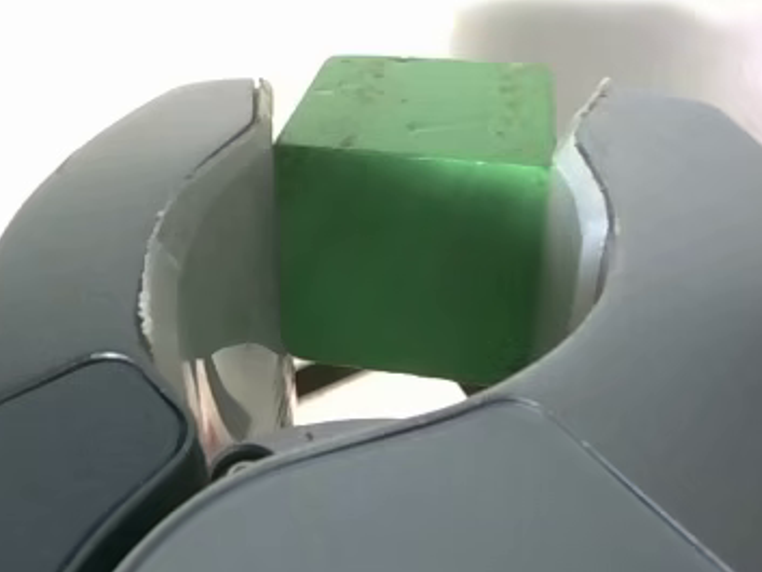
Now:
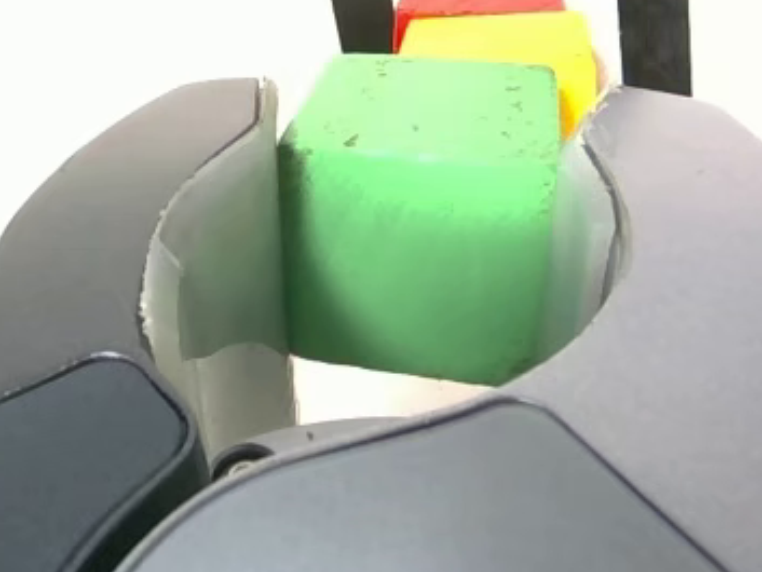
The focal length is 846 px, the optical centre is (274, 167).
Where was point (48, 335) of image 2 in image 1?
on the gripper
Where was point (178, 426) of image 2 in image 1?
on the gripper
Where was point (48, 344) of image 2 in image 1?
on the gripper
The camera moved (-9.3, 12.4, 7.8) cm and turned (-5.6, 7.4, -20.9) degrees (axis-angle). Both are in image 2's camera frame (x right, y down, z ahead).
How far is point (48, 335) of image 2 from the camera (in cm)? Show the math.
Match in image 1: it moves with the camera, so can't triangulate
Estimated depth: about 7.7 cm
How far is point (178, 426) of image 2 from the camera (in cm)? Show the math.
Match in image 1: it moves with the camera, so can't triangulate
Estimated depth: about 6.8 cm
